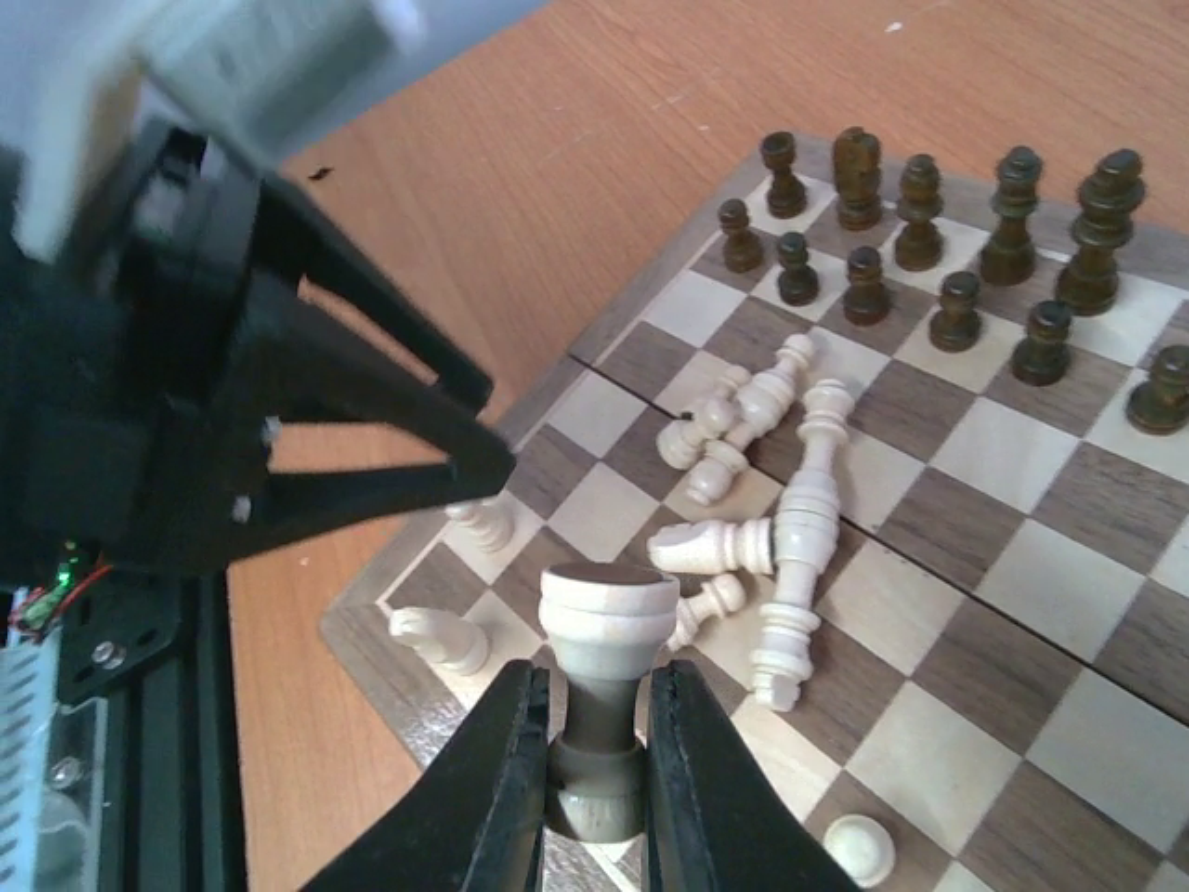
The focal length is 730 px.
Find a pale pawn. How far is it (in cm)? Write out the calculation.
Location: (443, 640)
Endpoints: (428, 663), (448, 613)
Span in the image = sqrt((448 - 428)^2 + (663 - 613)^2) = 54 px
Physical span: about 1.7 cm
Depth = focal length * physical span / span in the image = 730 * 1.7 / 54 = 23.0 cm
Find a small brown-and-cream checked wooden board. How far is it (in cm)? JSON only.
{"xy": [993, 707], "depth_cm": 18.4}
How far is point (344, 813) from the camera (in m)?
0.26
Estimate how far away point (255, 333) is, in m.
0.13
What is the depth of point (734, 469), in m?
0.23
